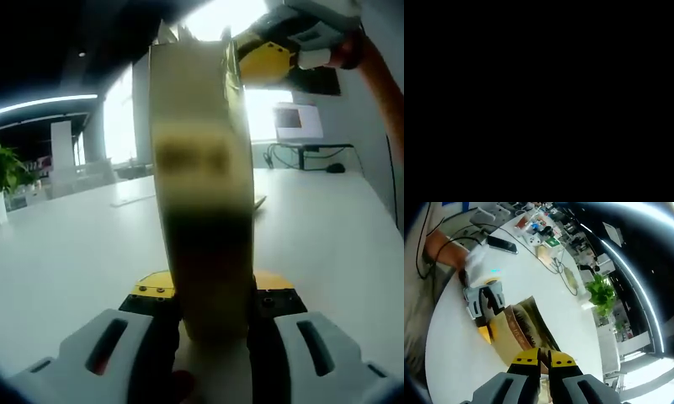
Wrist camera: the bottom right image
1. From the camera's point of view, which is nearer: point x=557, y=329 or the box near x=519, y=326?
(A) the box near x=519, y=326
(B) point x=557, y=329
A
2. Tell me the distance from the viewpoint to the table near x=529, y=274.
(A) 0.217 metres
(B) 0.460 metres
B
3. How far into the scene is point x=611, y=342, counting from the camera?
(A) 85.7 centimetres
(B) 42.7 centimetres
A
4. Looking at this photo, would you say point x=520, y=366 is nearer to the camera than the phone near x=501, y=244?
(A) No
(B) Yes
B
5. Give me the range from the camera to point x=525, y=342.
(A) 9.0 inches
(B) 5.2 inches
B
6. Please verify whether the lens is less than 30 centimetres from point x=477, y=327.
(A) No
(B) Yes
B
